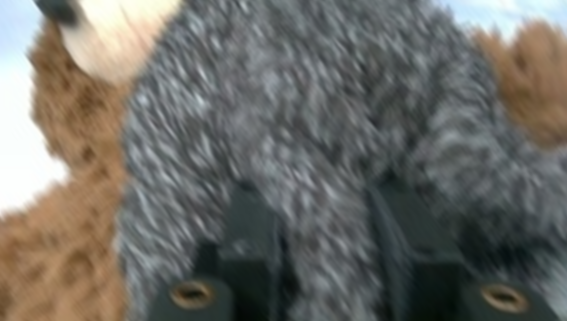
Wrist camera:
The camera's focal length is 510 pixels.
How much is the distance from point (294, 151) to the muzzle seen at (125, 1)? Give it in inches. about 4.4 in
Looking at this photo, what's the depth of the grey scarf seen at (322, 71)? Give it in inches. about 3.8 in
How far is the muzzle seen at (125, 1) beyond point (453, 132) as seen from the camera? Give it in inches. about 3.0 in
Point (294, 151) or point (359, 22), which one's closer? point (294, 151)
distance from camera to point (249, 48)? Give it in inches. about 4.3 in
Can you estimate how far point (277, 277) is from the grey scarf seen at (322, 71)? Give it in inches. about 1.6 in
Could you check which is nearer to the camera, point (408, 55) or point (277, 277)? point (277, 277)
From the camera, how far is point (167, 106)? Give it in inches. about 4.3 in
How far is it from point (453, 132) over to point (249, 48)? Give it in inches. about 1.8 in
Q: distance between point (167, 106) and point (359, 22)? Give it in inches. about 1.8 in
